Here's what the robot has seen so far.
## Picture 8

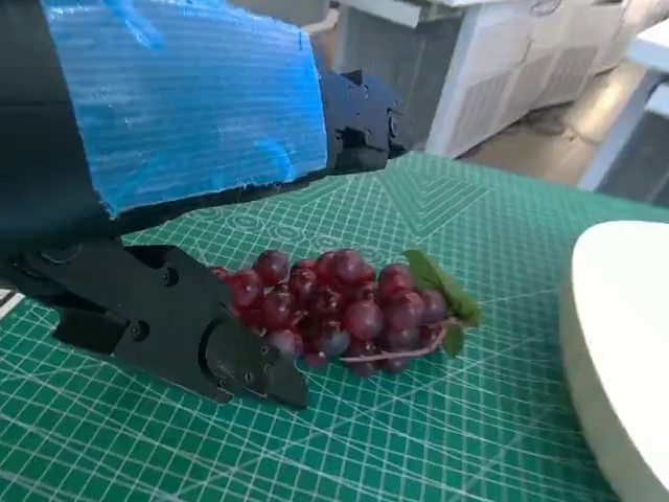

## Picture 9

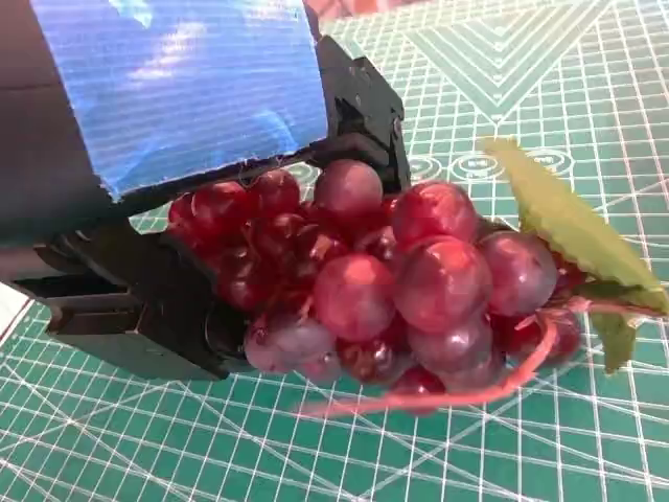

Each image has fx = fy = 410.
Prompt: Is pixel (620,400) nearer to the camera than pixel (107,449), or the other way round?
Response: Pixel (620,400)

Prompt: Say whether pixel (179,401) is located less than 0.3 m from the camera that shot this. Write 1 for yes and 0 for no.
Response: 1

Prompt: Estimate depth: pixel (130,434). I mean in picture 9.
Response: Approximately 0.143 m

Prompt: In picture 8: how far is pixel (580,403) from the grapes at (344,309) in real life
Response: Approximately 0.123 m

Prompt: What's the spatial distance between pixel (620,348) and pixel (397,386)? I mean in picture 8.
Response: Approximately 0.153 m

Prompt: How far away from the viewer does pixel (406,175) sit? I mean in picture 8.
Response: Approximately 0.410 m

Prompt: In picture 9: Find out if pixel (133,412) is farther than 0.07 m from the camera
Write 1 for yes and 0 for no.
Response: 1

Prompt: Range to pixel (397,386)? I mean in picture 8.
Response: Approximately 0.226 m

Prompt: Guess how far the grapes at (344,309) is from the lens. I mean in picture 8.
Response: Approximately 0.206 m

